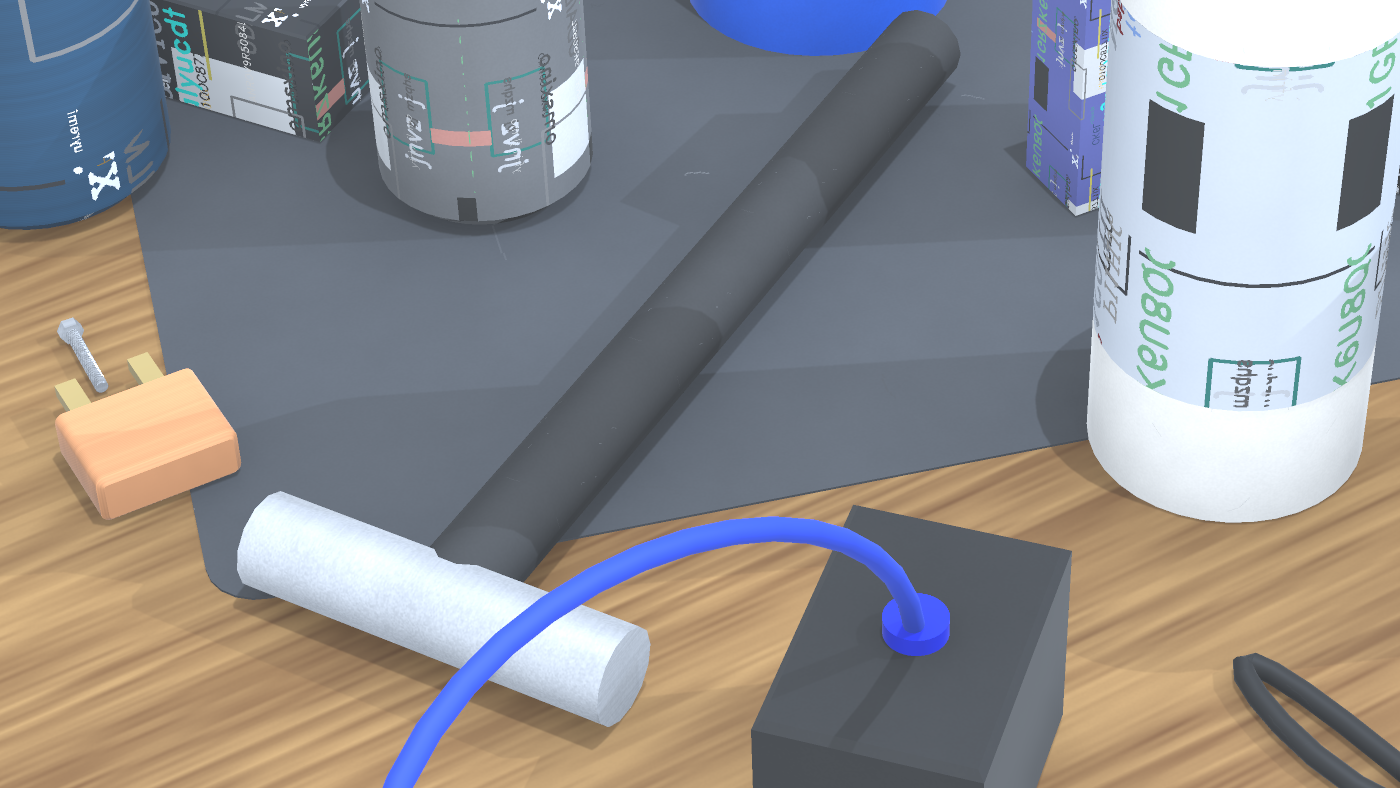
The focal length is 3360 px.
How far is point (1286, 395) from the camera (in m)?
0.877
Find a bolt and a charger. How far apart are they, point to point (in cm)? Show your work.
Bolt: at (81, 350), depth ≈ 96.8 cm
Charger: at (145, 439), depth ≈ 92.1 cm
Gap in the image plane ≈ 3.6 cm
Depth gap = 96.8 - 92.1 = 4.7 cm
Total distance = √(gap in the image plane² + depth gap²) = √(3.6² + 4.7²) = 5.9 cm
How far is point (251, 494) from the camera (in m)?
0.926
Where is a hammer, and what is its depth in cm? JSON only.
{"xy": [598, 422], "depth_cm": 90.8}
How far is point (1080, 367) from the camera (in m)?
0.955
